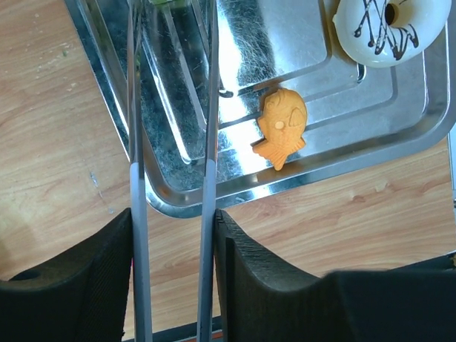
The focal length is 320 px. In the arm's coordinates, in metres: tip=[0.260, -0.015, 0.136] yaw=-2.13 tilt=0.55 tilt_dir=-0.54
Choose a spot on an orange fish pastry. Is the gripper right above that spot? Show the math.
Orange fish pastry: pixel (281, 126)
Where the gripper would land: (183, 154)
Error right in the picture ≈ 0.075 m
Error up in the picture ≈ 0.026 m
Picture right, in the arm's axes = (cos(yaw), sin(yaw)) = (cos(-2.13), sin(-2.13)) = (-0.531, -0.848)
Picture up, in the arm's axes = (-sin(yaw), cos(yaw)) = (0.848, -0.531)
Move = error right × picture right + error up × picture up = 0.075 × (-0.531, -0.848) + 0.026 × (0.848, -0.531) = (-0.018, -0.077) m
New position = tip + move = (0.260, -0.015) + (-0.018, -0.077) = (0.242, -0.092) m
Distance to move = √((-0.018)² + (-0.077)²) = 0.079 m
Lined up (within 0.02 m)? 0.079 ≥ 0.02, so no
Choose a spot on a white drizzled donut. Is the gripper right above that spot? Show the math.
White drizzled donut: pixel (392, 19)
Where the gripper would land: (183, 154)
Error right in the picture ≈ 0.145 m
Error up in the picture ≈ 0.099 m
Picture right, in the arm's axes = (cos(yaw), sin(yaw)) = (cos(-2.13), sin(-2.13)) = (-0.531, -0.848)
Picture up, in the arm's axes = (-sin(yaw), cos(yaw)) = (0.848, -0.531)
Move = error right × picture right + error up × picture up = 0.145 × (-0.531, -0.848) + 0.099 × (0.848, -0.531) = (0.007, -0.176) m
New position = tip + move = (0.260, -0.015) + (0.007, -0.176) = (0.267, -0.191) m
Distance to move = √(0.007² + (-0.176)²) = 0.176 m
Lined up (within 0.02 m)? 0.176 ≥ 0.02, so no
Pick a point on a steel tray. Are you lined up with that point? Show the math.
Steel tray: pixel (336, 167)
Where the gripper would land: (183, 154)
Error right in the picture ≈ 0.126 m
Error up in the picture ≈ -0.009 m
Picture right, in the arm's axes = (cos(yaw), sin(yaw)) = (cos(-2.13), sin(-2.13)) = (-0.531, -0.848)
Picture up, in the arm's axes = (-sin(yaw), cos(yaw)) = (0.848, -0.531)
Move = error right × picture right + error up × picture up = 0.126 × (-0.531, -0.848) + (-0.009) × (0.848, -0.531) = (-0.075, -0.102) m
New position = tip + move = (0.260, -0.015) + (-0.075, -0.102) = (0.185, -0.117) m
Distance to move = √((-0.075)² + (-0.102)²) = 0.127 m
Lined up (within 0.02 m)? 0.127 ≥ 0.02, so no
